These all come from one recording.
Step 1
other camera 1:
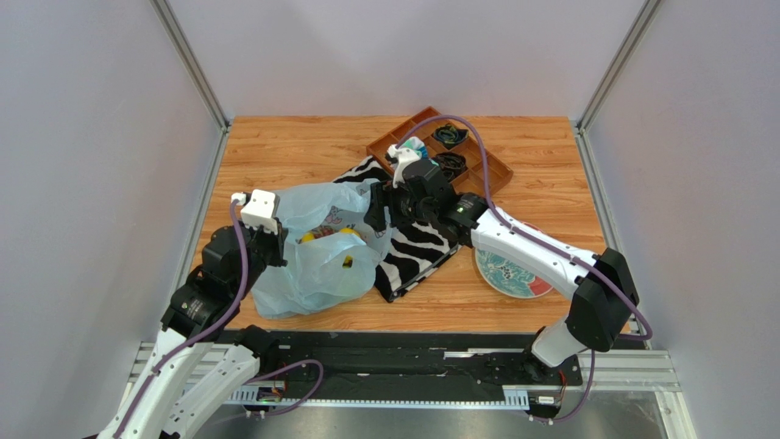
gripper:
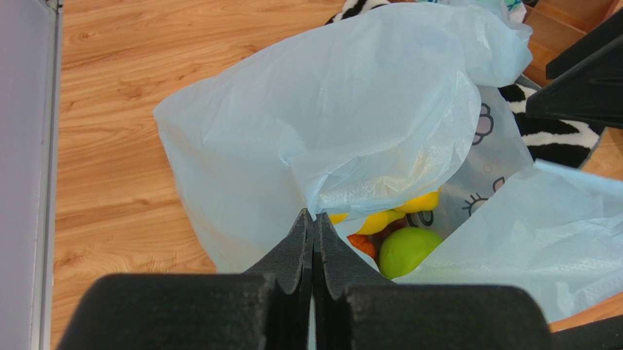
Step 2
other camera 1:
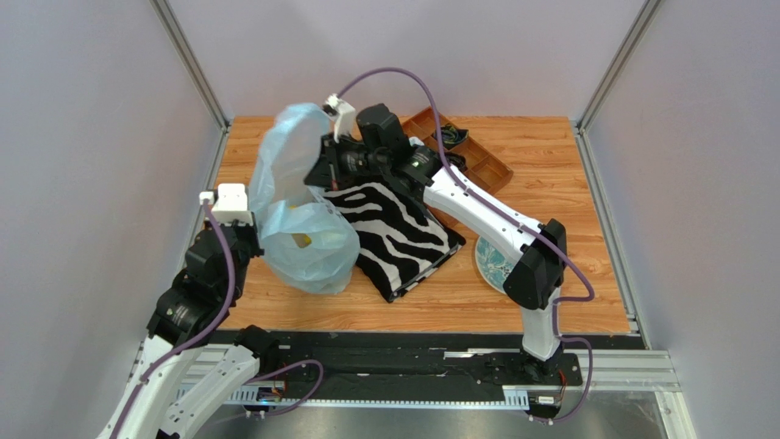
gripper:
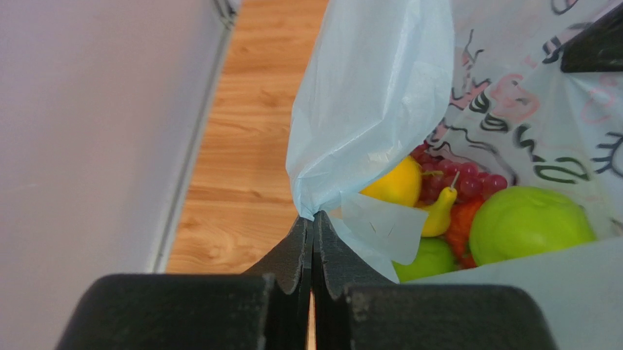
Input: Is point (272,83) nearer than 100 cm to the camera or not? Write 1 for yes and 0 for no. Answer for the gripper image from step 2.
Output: 1
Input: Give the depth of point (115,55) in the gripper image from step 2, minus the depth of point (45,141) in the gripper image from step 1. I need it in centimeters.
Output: -6.7 cm
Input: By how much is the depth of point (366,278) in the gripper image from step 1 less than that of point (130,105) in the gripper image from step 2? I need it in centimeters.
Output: 37.7 cm
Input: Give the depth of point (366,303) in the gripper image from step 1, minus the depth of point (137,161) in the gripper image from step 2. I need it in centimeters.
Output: -44.1 cm
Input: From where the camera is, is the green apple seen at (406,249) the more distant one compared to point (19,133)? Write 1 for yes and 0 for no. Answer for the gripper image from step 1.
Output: 0
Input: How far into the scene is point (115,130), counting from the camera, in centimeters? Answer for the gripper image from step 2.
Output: ~43.0 cm
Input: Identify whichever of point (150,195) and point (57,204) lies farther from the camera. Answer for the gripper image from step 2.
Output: Point (150,195)
